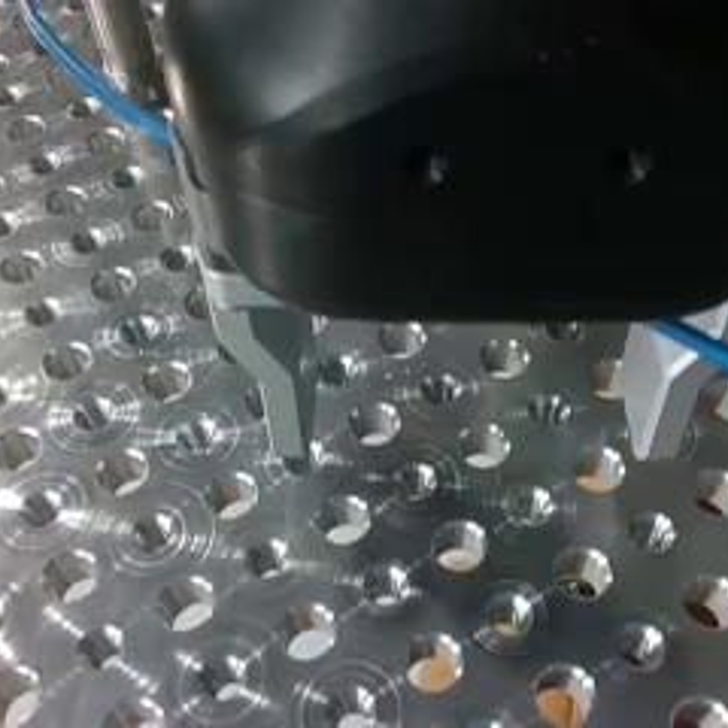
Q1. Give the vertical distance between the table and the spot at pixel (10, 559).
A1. About 0.000 m

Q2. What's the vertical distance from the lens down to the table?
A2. About 0.140 m

